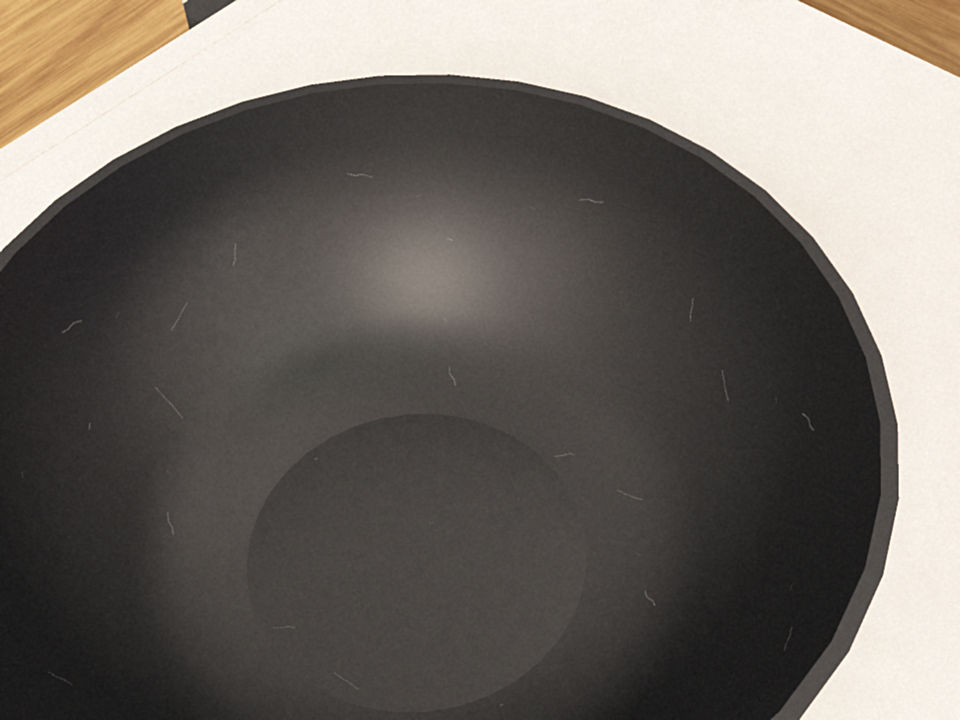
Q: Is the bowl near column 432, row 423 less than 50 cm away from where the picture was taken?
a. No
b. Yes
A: b
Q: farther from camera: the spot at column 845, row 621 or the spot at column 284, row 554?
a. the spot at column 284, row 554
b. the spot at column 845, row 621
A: a
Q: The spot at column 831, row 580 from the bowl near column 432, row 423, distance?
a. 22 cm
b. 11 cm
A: b
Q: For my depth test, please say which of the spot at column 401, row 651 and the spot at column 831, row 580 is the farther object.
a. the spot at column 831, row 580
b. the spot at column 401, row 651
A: b
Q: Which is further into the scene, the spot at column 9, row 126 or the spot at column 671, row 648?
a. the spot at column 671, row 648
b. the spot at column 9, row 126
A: b
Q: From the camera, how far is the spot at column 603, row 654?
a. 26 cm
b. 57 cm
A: a
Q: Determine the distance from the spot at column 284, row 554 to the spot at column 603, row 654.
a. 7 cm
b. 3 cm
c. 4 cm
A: a
